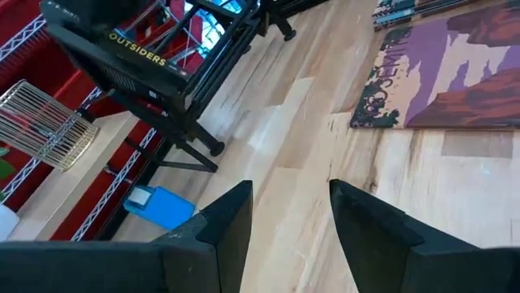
The end effector reaches the small potted plant at (x=10, y=219) with its fingertips after moving 35.1 cm left, 15.2 cm down and 20.1 cm forward.
